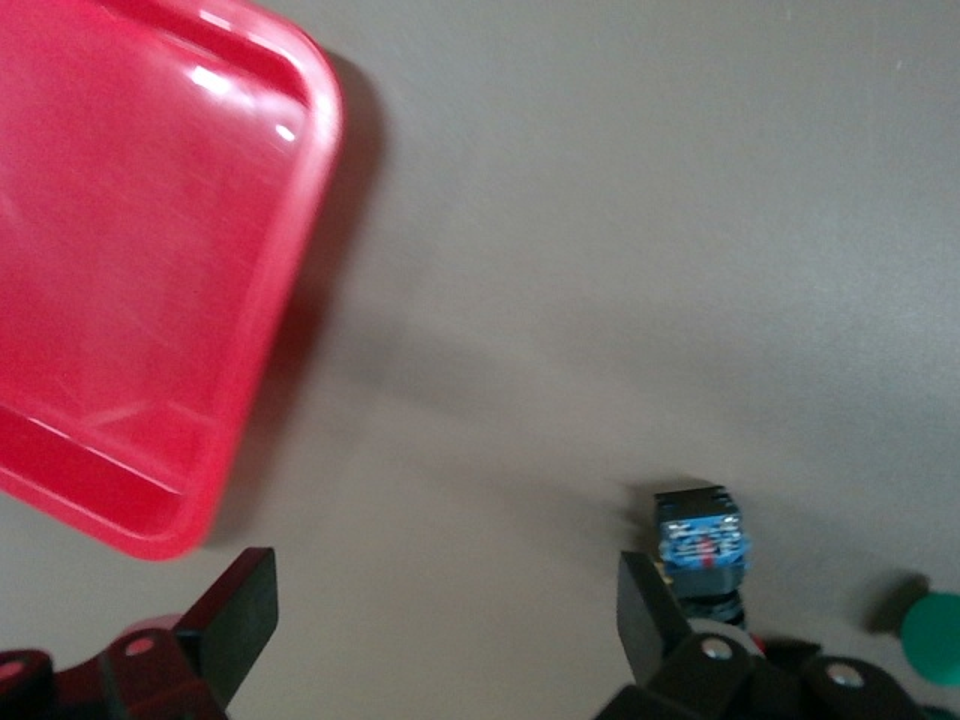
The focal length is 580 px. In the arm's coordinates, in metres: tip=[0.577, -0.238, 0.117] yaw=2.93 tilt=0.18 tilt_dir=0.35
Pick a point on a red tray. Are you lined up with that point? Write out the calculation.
Red tray: pixel (171, 126)
Where the gripper would land: (501, 449)
Offset right in the picture ≈ -0.152 m
Offset up in the picture ≈ 0.156 m
Picture right, in the arm's axes = (cos(yaw), sin(yaw)) = (cos(2.93), sin(2.93)) = (-0.978, 0.210)
Picture up, in the arm's axes = (-sin(yaw), cos(yaw)) = (-0.210, -0.978)
Move = offset right × picture right + offset up × picture up = -0.152 × (-0.978, 0.210) + 0.156 × (-0.210, -0.978) = (0.116, -0.184) m
New position = tip + move = (0.577, -0.238) + (0.116, -0.184) = (0.693, -0.422) m
Length of the move = √(0.116² + (-0.184)²) = 0.218 m
Lined up (within 0.02 m)? 0.218 ≥ 0.02, so no
